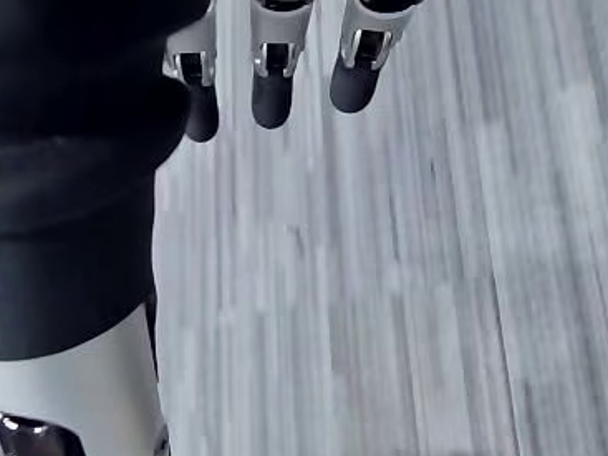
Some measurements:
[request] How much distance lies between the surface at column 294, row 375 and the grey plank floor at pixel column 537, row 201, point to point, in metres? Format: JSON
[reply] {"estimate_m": 0.593}
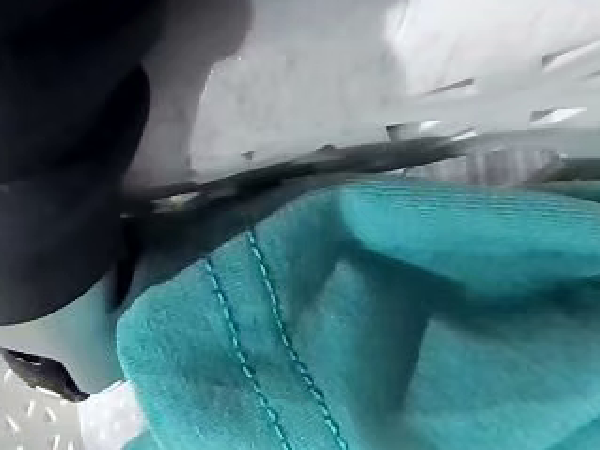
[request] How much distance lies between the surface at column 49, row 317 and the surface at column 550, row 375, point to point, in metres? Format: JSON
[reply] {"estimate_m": 0.067}
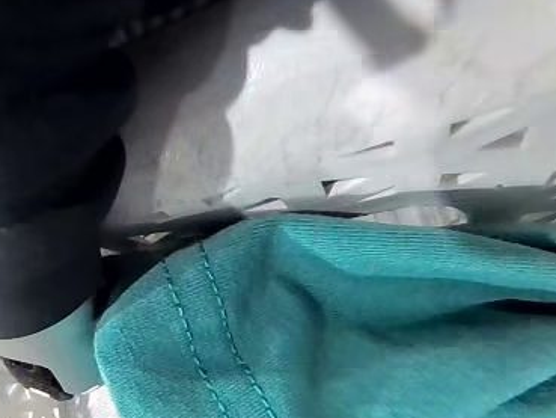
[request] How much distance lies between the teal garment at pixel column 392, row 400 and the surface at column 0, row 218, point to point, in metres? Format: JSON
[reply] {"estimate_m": 0.068}
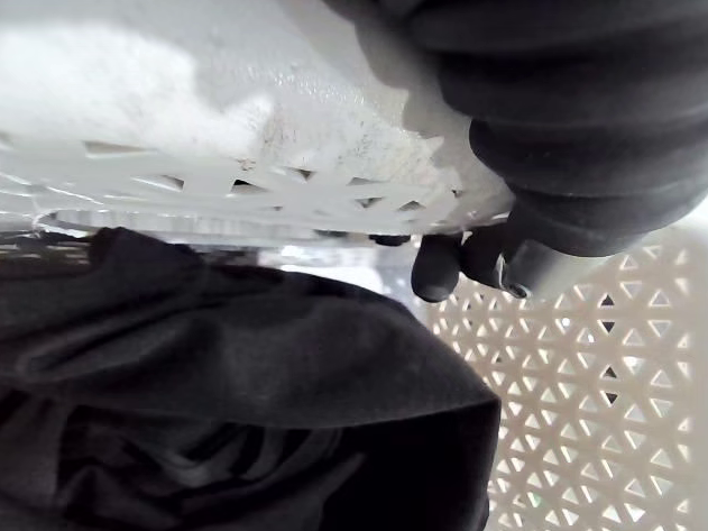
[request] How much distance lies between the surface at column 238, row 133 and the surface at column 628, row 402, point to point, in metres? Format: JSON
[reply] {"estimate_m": 0.178}
